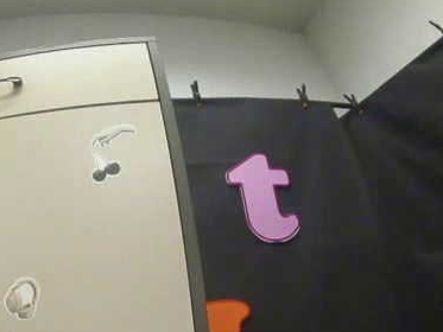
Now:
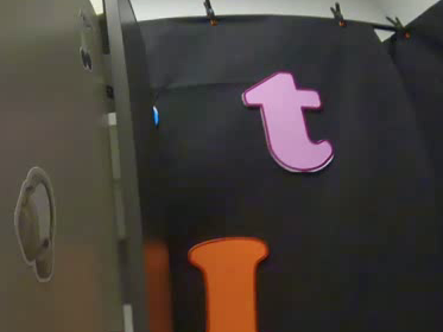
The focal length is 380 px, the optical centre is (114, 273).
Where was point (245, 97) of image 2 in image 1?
[227, 177]
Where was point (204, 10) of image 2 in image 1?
[192, 92]
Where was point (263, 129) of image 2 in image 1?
[242, 205]
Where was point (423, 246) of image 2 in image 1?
[379, 296]
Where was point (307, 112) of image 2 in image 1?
[277, 189]
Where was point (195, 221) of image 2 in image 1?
hidden
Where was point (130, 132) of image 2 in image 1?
[191, 204]
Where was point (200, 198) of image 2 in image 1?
hidden
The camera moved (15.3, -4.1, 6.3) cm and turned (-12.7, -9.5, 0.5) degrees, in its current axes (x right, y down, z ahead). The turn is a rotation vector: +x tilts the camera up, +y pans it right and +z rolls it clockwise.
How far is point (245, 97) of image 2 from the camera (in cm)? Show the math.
Same point in image 1: (227, 177)
Lens distortion: too large to triangulate
Depth: about 79.0 cm
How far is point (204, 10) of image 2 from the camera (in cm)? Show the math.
Same point in image 1: (192, 92)
Lens distortion: too large to triangulate
Depth: about 83.8 cm
